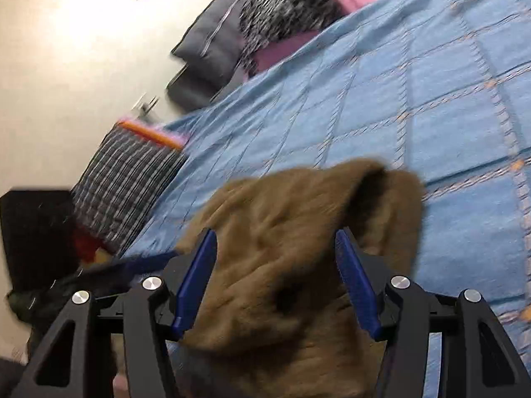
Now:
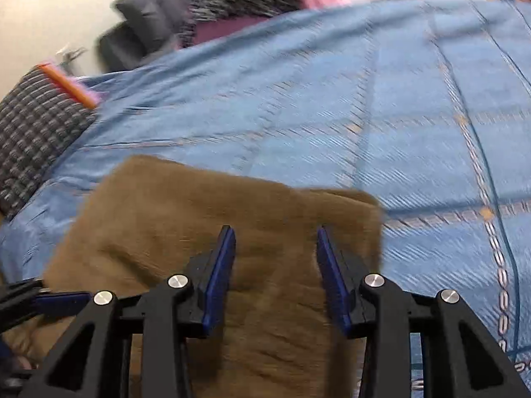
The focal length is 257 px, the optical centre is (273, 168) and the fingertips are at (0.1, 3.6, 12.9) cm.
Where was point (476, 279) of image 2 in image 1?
[508, 225]
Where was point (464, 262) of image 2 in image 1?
[496, 211]
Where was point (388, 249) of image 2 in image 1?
[430, 213]
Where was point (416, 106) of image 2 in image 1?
[449, 81]
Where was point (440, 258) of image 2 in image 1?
[475, 211]
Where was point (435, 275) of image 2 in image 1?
[470, 227]
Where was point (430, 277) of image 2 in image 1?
[466, 229]
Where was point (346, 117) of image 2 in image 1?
[394, 109]
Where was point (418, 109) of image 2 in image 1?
[452, 84]
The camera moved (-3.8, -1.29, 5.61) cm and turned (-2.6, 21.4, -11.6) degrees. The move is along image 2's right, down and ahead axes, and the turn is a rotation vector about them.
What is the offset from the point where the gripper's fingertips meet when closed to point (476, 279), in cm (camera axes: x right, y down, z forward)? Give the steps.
Match in image 1: (508, 225)
Lens distortion: large, but it mostly cancels out here
Without the rotation = (508, 225) rotated by (2.6, -21.4, 11.6) degrees = (360, 230)
Shift in x = 360 − 476 = -116 px
Pixels from centre = 360 − 273 = 87 px
Depth = (focal length × move right − pixels from centre × move ahead) / shift = (257 × (-3.8) − 87 × 5.61) / (-116) = (-976.6 − 488.07) / (-116) = -1464.67 / (-116) = 12.6 cm
Right of the camera ≈ 14.4 cm
Down from the camera ≈ 7.8 cm
Offset = (right, down, depth) − fingertips = (14.4, 7.8, 12.6) − (0.1, 3.6, 12.9) = (14.3, 4.2, -0.3) cm
Between the fingers? no
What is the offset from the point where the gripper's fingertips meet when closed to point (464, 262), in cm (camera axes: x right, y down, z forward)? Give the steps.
Match in image 1: (496, 211)
Lens distortion: large, but it mostly cancels out here
Without the rotation = (496, 211) rotated by (2.6, -21.4, 11.6) degrees = (355, 219)
Shift in x = 355 − 464 = -109 px
Pixels from centre = 355 − 273 = 82 px
Depth = (focal length × move right − pixels from centre × move ahead) / shift = (257 × (-3.8) − 82 × 5.61) / (-109) = (-976.6 − 460.02) / (-109) = -1436.62 / (-109) = 13.2 cm
Right of the camera ≈ 13.1 cm
Down from the camera ≈ 6.5 cm
Offset = (right, down, depth) − fingertips = (13.1, 6.5, 13.2) − (0.1, 3.6, 12.9) = (13.0, 2.9, 0.3) cm
Between the fingers? no
